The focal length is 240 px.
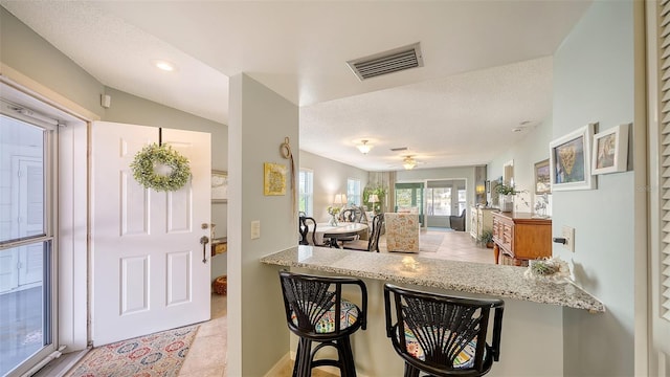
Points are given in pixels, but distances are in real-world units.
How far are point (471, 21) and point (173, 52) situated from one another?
6.31 ft

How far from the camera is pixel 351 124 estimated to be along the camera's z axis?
3562 mm

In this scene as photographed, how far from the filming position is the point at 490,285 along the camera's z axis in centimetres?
120

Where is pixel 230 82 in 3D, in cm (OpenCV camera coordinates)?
(-71, -73, 166)

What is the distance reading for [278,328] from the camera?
1.91m

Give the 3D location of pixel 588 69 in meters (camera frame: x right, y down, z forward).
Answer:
(1.11, -0.52, 1.06)

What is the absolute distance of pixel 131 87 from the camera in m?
2.40

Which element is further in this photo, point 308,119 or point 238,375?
point 308,119

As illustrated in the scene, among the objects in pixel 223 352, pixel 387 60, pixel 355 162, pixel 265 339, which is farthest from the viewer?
pixel 355 162

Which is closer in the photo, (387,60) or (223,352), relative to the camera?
(387,60)

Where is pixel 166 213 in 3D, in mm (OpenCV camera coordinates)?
(-1669, 244, 2408)

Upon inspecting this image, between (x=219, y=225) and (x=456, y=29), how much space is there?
11.3 ft

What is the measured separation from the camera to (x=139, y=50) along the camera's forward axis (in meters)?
1.75

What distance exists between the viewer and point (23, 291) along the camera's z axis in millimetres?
1777

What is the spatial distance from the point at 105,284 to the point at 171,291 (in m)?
0.51

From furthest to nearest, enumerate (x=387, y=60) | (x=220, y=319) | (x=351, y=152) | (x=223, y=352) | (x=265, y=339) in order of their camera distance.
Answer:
(x=351, y=152), (x=220, y=319), (x=223, y=352), (x=265, y=339), (x=387, y=60)

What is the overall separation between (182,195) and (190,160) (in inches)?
14.2

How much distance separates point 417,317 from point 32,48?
9.11ft

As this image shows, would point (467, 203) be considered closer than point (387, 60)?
No

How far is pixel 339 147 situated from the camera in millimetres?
5242

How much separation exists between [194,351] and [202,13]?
8.17 ft

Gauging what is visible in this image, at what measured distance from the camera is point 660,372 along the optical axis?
2.49ft

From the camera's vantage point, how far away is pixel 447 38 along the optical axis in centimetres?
125
